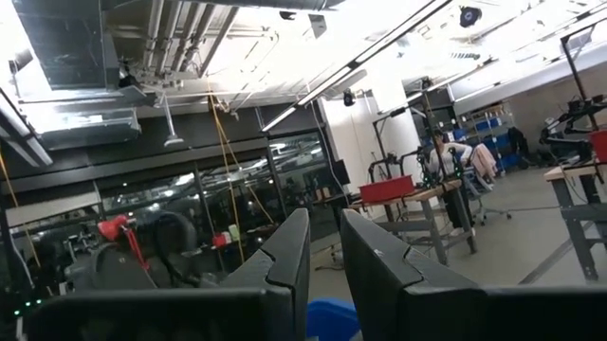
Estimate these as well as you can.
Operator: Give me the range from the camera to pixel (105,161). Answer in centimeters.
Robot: about 454.5 cm
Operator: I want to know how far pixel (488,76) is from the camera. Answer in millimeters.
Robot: about 5108 mm
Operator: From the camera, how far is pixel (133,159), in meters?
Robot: about 4.684 m
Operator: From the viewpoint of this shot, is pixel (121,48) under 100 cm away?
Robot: no
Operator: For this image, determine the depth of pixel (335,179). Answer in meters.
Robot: about 4.656 m
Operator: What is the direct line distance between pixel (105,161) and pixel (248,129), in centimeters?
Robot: about 222.7 cm
